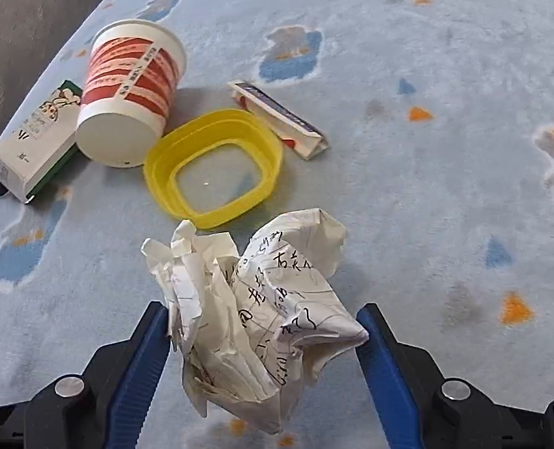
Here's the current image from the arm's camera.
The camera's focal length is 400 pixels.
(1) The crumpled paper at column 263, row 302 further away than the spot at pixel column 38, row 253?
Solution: Nope.
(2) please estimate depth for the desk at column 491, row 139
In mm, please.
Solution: Approximately 211 mm.
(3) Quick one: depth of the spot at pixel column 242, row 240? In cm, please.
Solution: Approximately 20.0 cm.
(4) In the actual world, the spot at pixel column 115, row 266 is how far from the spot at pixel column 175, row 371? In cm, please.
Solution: Approximately 7.1 cm.
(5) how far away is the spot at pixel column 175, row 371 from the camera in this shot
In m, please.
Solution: Approximately 0.165 m.
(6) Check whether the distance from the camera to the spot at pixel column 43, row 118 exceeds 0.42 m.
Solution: Nope.
